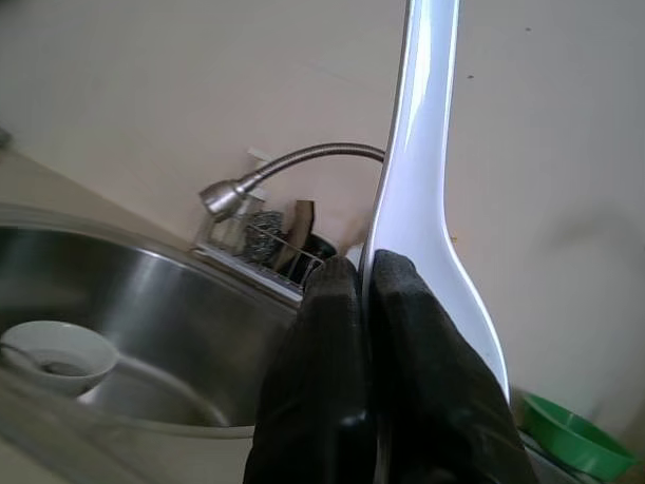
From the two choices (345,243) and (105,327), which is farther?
(345,243)

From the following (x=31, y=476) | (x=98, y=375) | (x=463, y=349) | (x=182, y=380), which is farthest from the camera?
(x=182, y=380)

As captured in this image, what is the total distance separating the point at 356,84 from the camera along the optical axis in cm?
67.8

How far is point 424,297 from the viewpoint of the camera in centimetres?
7.2

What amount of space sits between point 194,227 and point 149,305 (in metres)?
0.176

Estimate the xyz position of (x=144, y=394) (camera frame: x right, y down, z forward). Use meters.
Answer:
(-0.229, 0.196, 0.547)

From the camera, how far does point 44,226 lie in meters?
0.501

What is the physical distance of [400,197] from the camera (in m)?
0.111

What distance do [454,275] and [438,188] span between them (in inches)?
0.94

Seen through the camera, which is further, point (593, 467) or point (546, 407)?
point (546, 407)

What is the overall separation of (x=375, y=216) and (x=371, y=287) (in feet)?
0.082

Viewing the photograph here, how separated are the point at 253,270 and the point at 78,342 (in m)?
0.240

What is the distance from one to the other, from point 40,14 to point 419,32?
3.371ft

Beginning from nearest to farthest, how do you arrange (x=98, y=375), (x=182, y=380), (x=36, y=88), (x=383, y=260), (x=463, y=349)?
(x=463, y=349) < (x=383, y=260) < (x=98, y=375) < (x=182, y=380) < (x=36, y=88)

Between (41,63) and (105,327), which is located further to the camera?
(41,63)

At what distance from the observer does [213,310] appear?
1.948ft

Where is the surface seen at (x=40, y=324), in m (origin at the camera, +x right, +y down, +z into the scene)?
(-0.339, 0.099, 0.511)

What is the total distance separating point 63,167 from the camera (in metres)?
0.823

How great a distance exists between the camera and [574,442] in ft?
1.697

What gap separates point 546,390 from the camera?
64.3 cm

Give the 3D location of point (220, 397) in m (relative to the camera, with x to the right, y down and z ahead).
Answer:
(-0.137, 0.207, 0.571)

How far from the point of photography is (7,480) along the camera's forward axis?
0.176m

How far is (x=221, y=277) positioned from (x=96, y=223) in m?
0.188
